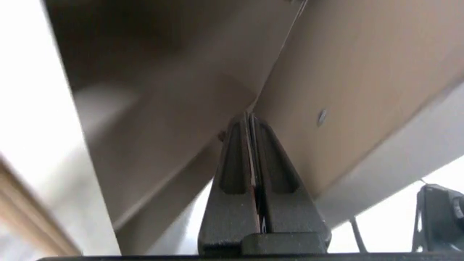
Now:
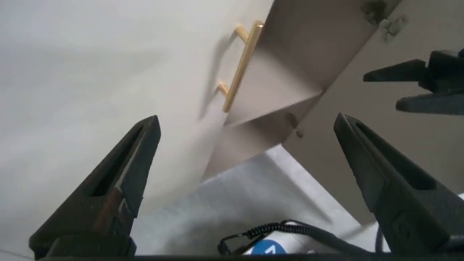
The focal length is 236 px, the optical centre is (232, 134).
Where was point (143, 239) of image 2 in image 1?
out of view
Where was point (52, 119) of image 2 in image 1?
out of view
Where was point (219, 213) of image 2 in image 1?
out of view
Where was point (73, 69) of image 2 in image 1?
out of view
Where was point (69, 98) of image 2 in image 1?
out of view
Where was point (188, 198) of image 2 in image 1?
out of view
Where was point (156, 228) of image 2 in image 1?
out of view
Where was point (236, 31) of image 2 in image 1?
out of view
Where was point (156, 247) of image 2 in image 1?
out of view
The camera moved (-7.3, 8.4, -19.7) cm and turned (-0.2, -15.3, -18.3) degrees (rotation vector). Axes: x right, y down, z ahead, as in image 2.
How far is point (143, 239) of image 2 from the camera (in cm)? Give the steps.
Match in image 1: out of view, so can't triangulate
Estimated depth ≈ 72.2 cm
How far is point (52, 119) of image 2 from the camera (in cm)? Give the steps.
Match in image 1: out of view, so can't triangulate
Estimated depth ≈ 18.3 cm
